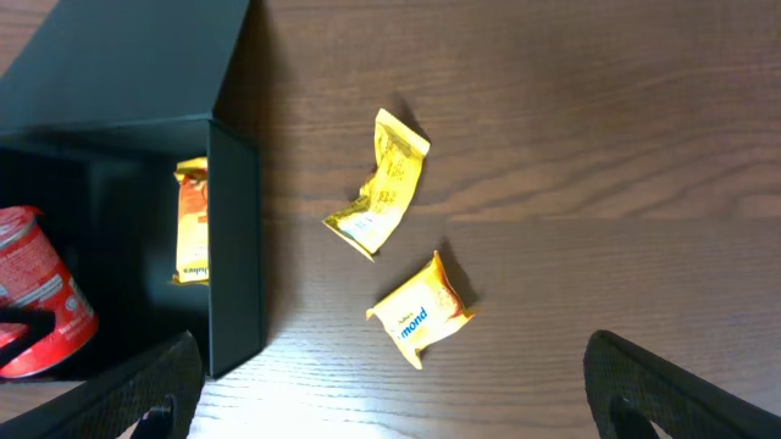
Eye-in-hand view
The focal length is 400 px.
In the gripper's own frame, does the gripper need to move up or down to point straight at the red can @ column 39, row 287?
down

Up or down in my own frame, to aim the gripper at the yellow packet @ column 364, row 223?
down

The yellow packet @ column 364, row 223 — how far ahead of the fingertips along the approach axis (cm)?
20.4

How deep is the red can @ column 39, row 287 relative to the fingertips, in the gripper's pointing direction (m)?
0.159

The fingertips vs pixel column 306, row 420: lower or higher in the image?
higher

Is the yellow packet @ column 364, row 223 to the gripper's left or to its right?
left

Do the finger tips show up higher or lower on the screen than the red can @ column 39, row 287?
lower

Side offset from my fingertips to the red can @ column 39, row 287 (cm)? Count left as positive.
+24.8

